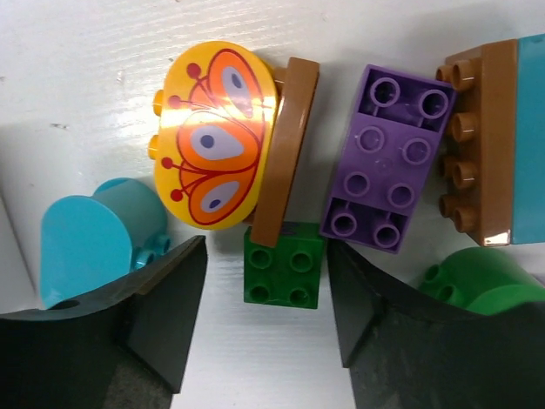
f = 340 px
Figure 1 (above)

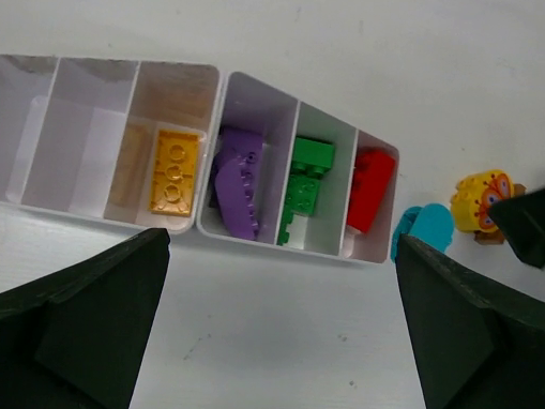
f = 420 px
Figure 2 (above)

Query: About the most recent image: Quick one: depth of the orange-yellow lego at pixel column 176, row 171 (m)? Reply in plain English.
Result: Somewhere near 0.329 meters.
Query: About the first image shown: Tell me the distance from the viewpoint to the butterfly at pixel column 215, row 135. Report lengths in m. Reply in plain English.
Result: Its depth is about 0.114 meters.
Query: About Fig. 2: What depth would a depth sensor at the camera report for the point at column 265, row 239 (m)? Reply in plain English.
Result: 0.274 meters, roughly.
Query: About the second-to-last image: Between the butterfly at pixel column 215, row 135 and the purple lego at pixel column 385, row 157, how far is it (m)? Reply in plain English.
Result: The distance is about 0.059 meters.
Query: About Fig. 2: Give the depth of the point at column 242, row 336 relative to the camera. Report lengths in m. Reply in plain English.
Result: Somewhere near 0.354 meters.
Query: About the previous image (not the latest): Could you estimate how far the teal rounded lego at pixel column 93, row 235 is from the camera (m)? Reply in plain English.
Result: 0.131 meters from the camera.
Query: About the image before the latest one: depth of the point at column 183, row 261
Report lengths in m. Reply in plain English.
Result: Estimated at 0.116 meters.
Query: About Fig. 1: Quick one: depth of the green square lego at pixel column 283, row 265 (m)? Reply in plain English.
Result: Maybe 0.135 meters.
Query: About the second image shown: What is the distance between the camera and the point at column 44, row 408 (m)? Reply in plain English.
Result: Roughly 0.082 meters.
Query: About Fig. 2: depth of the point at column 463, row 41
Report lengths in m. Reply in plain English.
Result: 0.429 meters from the camera.
